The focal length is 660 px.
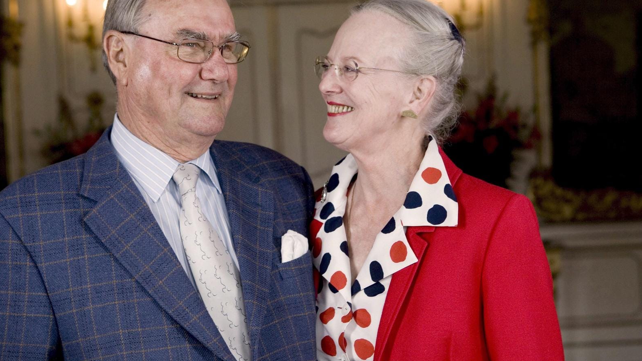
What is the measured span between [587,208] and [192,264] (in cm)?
451

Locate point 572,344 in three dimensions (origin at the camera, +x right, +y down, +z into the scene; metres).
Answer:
(1.99, 1.31, 5.31)

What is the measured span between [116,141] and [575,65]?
4.67m

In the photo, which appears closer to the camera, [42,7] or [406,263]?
[406,263]

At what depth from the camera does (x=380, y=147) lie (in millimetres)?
1843

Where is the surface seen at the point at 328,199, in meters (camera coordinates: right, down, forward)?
(0.02, 0.06, 1.97)

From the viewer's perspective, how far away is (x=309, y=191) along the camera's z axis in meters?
2.05

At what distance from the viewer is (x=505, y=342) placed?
5.16ft

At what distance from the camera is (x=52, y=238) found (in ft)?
4.77

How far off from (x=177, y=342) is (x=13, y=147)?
4276mm

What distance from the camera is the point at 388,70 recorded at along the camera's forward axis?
1.79 m

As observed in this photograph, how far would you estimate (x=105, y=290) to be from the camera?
1.46 meters

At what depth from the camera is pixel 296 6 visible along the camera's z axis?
17.9 feet

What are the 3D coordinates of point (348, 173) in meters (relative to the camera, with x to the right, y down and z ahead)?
(0.08, -0.02, 2.03)

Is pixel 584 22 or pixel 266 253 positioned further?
pixel 584 22

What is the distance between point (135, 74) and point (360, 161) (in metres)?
0.67

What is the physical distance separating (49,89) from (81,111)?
31 cm

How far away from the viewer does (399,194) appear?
73.3 inches

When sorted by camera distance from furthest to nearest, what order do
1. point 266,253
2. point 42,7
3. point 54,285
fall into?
point 42,7, point 266,253, point 54,285

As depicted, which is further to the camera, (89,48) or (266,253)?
(89,48)

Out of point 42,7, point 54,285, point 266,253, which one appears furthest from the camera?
point 42,7

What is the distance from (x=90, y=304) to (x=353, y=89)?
87 centimetres

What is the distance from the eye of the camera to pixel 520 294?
1.57 meters
